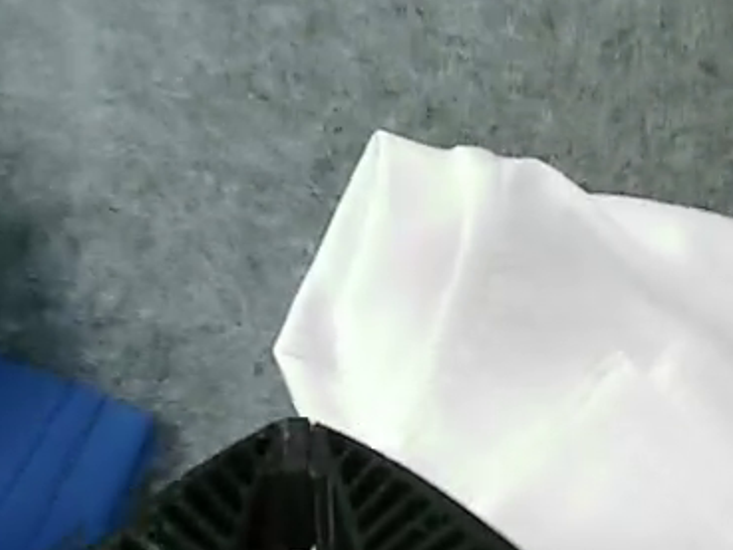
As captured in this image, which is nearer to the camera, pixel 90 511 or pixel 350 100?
pixel 90 511

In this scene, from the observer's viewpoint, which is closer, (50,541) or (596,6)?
(50,541)

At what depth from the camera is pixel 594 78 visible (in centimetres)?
20.0

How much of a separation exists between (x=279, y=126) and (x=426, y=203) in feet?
0.119

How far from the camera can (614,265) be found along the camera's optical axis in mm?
199

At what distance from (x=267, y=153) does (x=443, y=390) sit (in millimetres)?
64

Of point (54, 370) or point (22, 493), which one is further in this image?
point (54, 370)

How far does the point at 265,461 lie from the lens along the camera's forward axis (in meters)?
0.116

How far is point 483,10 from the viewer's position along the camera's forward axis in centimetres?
19.9

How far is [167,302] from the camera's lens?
7.76 inches

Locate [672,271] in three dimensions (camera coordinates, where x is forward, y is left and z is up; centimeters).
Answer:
(20.1, -6.7, 0.1)

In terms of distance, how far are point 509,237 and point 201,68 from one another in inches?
3.00

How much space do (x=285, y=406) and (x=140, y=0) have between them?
9.3 cm

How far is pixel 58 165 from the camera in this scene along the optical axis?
196 mm

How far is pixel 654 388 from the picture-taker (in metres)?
0.199

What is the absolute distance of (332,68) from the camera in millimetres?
198

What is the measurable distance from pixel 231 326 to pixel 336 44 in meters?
0.066

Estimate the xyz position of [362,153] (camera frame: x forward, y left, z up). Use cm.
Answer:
(19.9, 0.1, 2.7)

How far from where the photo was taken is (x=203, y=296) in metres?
0.197

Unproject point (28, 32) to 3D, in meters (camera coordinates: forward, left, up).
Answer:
(0.196, 0.073, 0.052)

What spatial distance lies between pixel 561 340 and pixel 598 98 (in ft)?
0.177
